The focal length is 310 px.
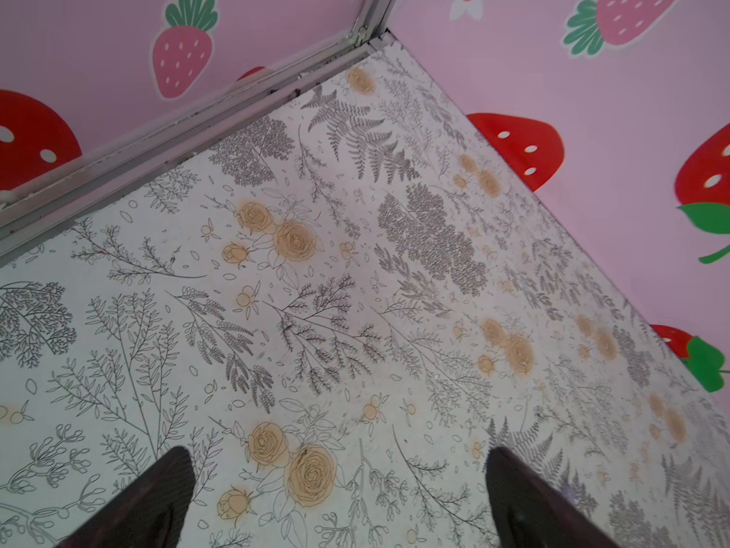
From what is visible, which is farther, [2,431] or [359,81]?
[359,81]

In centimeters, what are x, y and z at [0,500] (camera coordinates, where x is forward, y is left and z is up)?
(15.1, 20.3, -11.8)

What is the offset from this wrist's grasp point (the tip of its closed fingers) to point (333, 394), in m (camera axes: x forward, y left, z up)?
(0.162, 0.021, -0.042)

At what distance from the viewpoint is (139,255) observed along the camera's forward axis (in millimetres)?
225

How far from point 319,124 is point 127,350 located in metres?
0.284

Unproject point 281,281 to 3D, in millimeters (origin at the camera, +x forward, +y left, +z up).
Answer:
(269, 75, -7)

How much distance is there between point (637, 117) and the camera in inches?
16.31

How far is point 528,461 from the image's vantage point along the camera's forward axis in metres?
0.322

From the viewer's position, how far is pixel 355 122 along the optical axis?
0.383 meters

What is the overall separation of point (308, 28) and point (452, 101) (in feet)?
0.800

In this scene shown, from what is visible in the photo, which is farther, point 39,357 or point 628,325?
point 628,325

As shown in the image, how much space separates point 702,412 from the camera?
0.499 m

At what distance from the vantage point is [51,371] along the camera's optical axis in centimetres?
17.9

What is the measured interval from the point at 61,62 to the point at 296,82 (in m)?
0.225

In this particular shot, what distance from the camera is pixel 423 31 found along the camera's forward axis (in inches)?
18.97

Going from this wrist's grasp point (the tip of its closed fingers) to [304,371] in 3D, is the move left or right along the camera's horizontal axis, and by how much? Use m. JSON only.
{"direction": "left", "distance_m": 0.044}

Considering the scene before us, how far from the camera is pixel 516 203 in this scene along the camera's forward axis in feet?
1.575

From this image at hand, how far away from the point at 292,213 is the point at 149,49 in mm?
172

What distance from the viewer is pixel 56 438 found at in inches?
6.67

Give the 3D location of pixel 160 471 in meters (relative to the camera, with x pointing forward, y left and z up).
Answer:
(0.075, 0.054, -0.048)

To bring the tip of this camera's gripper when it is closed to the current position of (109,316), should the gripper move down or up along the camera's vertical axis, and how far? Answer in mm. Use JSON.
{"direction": "up", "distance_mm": 26}

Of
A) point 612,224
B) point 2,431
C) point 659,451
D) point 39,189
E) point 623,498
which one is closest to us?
point 2,431

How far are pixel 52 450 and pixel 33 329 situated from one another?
7.3cm

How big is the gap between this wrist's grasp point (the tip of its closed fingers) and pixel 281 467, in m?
0.159

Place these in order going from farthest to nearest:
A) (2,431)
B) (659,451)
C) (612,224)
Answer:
(612,224), (659,451), (2,431)

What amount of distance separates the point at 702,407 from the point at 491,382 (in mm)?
425

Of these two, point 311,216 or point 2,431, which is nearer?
point 2,431
